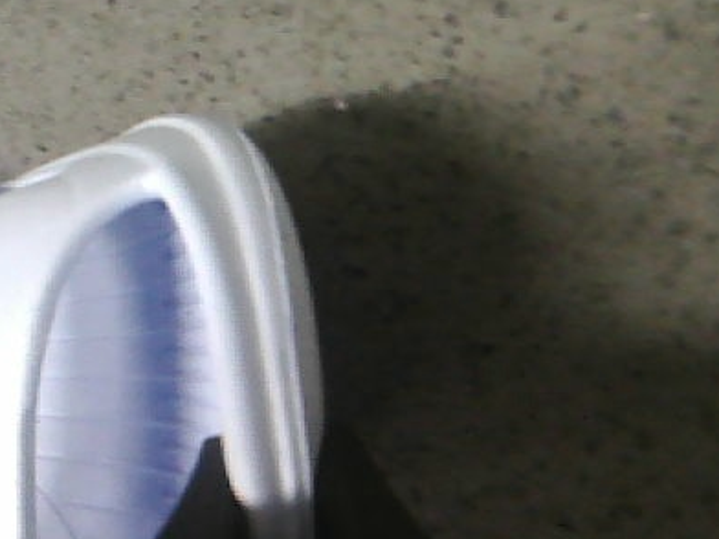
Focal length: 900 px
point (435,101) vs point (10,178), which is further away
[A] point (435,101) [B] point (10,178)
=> [B]
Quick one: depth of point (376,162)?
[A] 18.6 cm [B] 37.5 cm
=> [A]
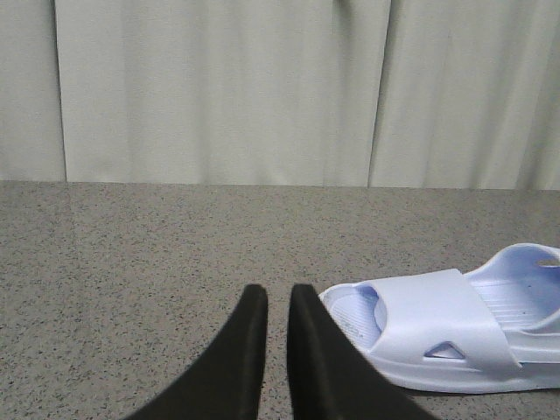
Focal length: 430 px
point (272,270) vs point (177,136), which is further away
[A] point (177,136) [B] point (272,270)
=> [A]
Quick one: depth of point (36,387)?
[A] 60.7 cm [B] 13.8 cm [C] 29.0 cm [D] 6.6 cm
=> [C]
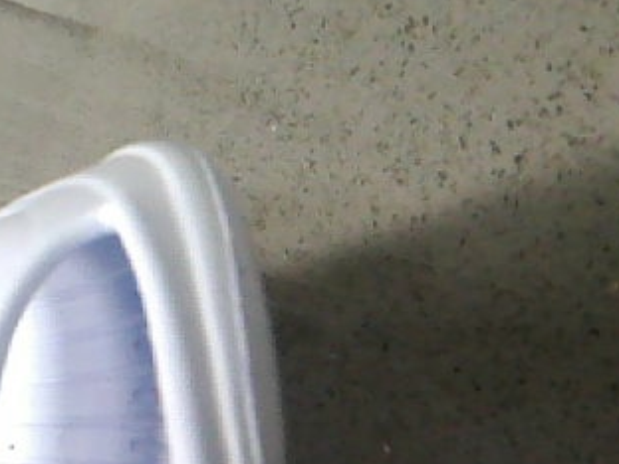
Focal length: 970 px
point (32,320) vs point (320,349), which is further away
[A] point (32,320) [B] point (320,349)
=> [B]
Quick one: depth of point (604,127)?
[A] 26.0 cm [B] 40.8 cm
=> [A]
